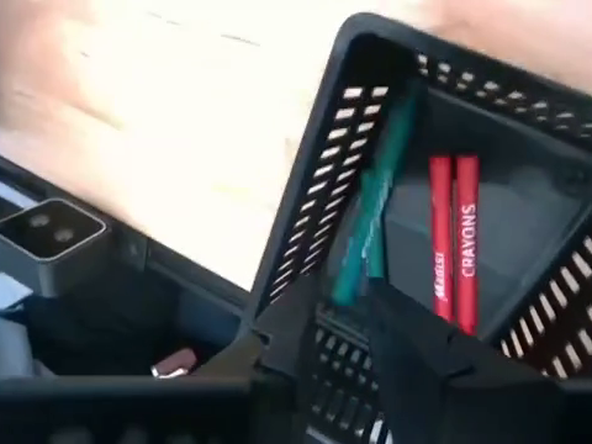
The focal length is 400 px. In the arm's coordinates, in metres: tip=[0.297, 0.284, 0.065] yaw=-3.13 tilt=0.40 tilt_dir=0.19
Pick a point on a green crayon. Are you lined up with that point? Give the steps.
Green crayon: pixel (370, 222)
Spot straight below the gripper: (397, 201)
Offset right in the picture ~ -0.009 m
Offset up in the picture ~ -0.009 m
Picture right, in the arm's axes = (cos(yaw), sin(yaw)) = (cos(-3.13), sin(-3.13)) = (-1.000, -0.012)
Picture up, in the arm's axes = (-sin(yaw), cos(yaw)) = (0.012, -1.000)
Move = offset right * picture right + offset up * picture up = -0.009 * (-1.000, -0.012) + (-0.009) * (0.012, -1.000) = (0.009, 0.009) m
Goal = tip + move = (0.297, 0.284) + (0.009, 0.009) = (0.306, 0.293) m
Distance to move = sqrt(0.009**2 + 0.009**2) = 0.013 m
Lined up (within 0.02 m)? 0.013 < 0.02, so yes
